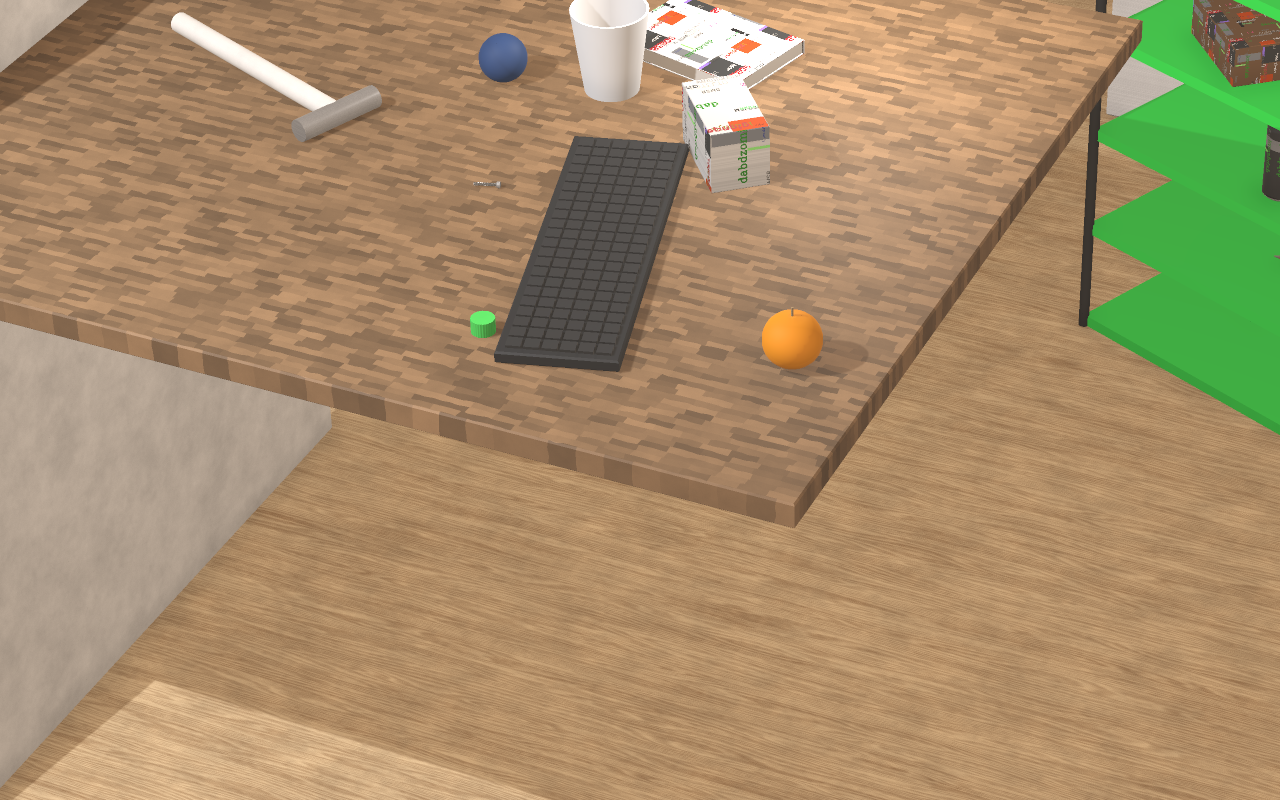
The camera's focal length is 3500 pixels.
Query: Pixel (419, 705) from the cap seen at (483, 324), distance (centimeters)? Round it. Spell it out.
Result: One hundred ten centimetres.
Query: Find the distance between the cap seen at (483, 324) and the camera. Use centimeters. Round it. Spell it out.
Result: Three hundred sixty-one centimetres.
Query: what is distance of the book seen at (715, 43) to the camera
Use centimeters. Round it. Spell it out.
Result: Four hundred eight centimetres.
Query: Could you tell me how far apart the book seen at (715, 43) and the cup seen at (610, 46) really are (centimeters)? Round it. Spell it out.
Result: Seventeen centimetres.
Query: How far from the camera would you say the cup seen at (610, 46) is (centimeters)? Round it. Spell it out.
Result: Three hundred ninety-six centimetres.
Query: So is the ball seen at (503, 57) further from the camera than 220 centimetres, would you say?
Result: Yes.
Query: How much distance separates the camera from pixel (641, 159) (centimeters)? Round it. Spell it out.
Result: Three hundred eighty-eight centimetres.
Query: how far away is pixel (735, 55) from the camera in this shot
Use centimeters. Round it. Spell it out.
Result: Four hundred five centimetres.
